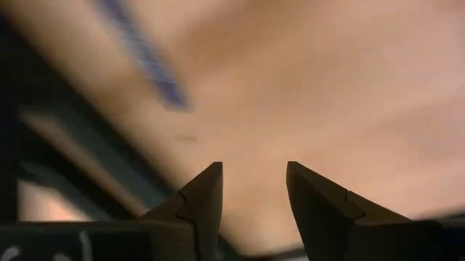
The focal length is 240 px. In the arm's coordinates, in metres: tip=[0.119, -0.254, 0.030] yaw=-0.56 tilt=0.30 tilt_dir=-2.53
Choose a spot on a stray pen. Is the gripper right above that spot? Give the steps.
Stray pen: at (146, 58)
Spot straight below the gripper: (258, 128)
Offset right in the picture ≈ -0.060 m
Offset up in the picture ≈ 0.041 m
Picture right, in the arm's axes = (cos(yaw), sin(yaw)) = (cos(-0.56), sin(-0.56)) = (0.847, -0.531)
Picture up, in the arm's axes = (-sin(yaw), cos(yaw)) = (0.531, 0.847)
Move = offset right · picture right + offset up · picture up = -0.060 · (0.847, -0.531) + 0.041 · (0.531, 0.847) = (-0.029, 0.067) m
Goal = tip + move = (0.119, -0.254) + (-0.029, 0.067) = (0.090, -0.187) m
Length of the move = √((-0.029)² + 0.067²) = 0.073 m
Lined up (within 0.02 m)? 0.073 ≥ 0.02, so no
